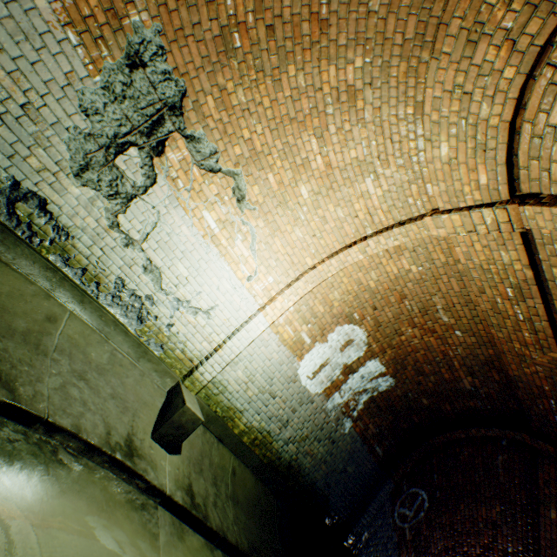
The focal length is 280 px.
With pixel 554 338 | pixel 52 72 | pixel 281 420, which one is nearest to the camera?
pixel 52 72

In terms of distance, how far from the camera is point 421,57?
9.40 feet

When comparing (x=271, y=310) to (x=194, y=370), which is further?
(x=271, y=310)

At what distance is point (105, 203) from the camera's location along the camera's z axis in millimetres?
3207

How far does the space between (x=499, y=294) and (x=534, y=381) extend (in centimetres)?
188

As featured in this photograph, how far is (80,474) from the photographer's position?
226 centimetres

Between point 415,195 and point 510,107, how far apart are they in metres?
1.46

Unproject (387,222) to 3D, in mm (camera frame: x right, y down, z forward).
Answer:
(1719, -883, 4383)

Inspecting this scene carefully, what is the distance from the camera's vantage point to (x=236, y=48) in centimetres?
305

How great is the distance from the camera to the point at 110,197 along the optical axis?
322 cm

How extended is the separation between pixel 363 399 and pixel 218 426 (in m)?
3.09

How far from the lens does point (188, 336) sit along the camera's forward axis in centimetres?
425

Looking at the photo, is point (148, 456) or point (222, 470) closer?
point (148, 456)

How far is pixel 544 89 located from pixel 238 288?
404cm

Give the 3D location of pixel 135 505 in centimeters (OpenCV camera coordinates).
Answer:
(-130, 206, 253)

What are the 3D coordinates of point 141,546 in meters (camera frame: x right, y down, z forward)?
(-1.10, 2.15, 2.23)

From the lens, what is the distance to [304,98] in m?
3.52

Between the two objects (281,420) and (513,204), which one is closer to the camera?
(513,204)

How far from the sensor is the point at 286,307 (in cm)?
471

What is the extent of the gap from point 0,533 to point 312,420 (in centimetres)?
469

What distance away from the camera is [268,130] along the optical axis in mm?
3758

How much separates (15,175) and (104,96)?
1119 millimetres

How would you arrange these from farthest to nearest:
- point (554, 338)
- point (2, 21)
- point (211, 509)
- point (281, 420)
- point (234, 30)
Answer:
point (281, 420) > point (554, 338) > point (211, 509) > point (234, 30) > point (2, 21)
